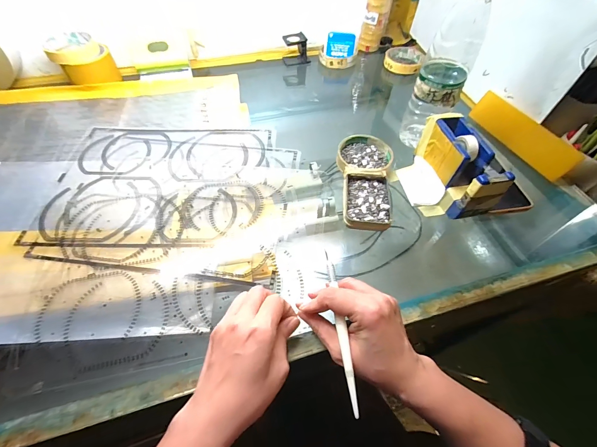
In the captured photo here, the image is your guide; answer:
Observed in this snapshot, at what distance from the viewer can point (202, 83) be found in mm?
560

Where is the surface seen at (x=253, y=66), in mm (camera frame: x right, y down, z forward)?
(-106, -368, 677)

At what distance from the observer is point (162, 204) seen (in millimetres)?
384

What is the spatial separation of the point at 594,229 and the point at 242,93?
75.6 cm

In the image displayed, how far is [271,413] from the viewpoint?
0.402m

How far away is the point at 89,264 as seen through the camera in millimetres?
331

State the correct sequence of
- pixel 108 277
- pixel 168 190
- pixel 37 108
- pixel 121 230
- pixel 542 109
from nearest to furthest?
pixel 108 277, pixel 121 230, pixel 168 190, pixel 542 109, pixel 37 108

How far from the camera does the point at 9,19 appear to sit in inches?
20.83

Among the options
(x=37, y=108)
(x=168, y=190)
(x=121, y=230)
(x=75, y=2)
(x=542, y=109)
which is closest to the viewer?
(x=121, y=230)

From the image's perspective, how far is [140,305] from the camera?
306mm

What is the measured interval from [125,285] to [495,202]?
0.455 meters

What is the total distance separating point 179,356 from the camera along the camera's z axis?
290 millimetres

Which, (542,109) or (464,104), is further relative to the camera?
(464,104)

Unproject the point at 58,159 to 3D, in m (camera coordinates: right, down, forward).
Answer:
(-0.358, -0.096, 0.433)

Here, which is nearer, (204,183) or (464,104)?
(204,183)

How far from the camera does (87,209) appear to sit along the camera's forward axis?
378mm

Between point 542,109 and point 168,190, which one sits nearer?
point 168,190

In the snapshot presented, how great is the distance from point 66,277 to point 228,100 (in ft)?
1.230

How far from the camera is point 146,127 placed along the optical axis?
19.14 inches

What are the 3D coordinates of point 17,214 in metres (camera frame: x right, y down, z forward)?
(-0.360, -0.012, 0.372)

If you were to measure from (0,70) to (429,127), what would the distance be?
0.741 m

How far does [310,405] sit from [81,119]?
1.911 ft

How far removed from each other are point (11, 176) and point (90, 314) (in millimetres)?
275
